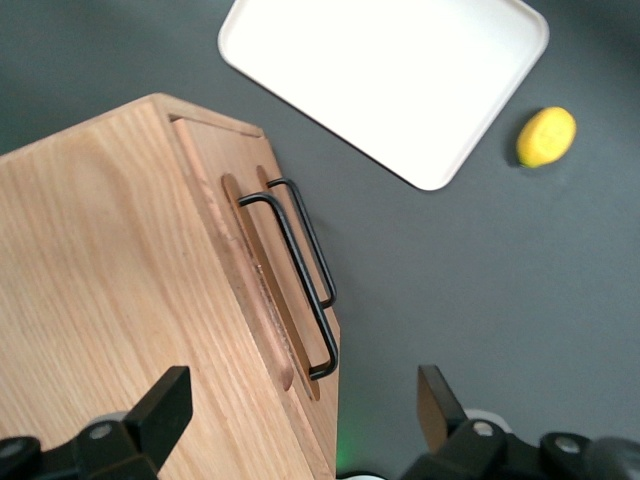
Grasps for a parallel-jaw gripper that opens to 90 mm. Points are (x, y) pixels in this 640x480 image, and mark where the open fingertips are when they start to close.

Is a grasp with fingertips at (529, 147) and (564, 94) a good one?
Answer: No

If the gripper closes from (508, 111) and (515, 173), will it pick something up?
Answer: No

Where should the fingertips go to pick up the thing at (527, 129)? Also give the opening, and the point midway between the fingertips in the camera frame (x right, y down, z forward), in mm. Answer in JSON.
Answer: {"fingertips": [[531, 171], [553, 105]], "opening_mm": 90, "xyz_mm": [301, -141, 530]}

